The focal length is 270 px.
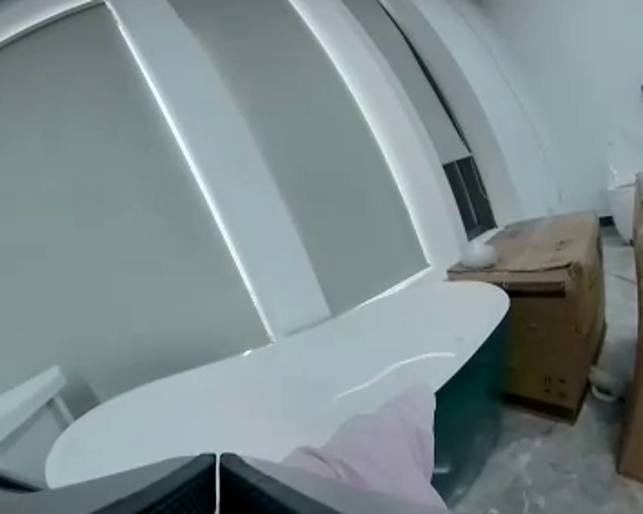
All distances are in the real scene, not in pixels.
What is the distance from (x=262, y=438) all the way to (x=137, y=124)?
53.86 inches

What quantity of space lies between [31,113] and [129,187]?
634 mm

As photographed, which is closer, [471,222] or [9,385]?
[9,385]

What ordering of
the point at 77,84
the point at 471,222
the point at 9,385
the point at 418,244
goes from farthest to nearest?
the point at 471,222 → the point at 418,244 → the point at 77,84 → the point at 9,385

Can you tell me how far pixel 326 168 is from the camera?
1.363m

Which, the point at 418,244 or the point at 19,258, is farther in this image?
the point at 418,244

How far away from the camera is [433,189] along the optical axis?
4.789 ft

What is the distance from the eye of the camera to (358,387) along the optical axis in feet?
3.335

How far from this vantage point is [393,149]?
1.535 metres

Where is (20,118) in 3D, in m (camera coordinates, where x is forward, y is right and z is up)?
(0.742, -1.214, 0.731)

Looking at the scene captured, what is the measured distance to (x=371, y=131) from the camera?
1558 mm

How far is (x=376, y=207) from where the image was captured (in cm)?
148.5

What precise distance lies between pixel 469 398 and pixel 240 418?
2.181 ft

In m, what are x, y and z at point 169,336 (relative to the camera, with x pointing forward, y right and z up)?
(0.936, -0.583, -0.301)

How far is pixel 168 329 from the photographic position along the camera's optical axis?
93.9 centimetres

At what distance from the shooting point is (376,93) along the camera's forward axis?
1461 millimetres

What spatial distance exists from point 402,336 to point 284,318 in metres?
0.471

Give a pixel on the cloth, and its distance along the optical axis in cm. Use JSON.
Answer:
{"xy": [375, 440], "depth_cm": 32.0}
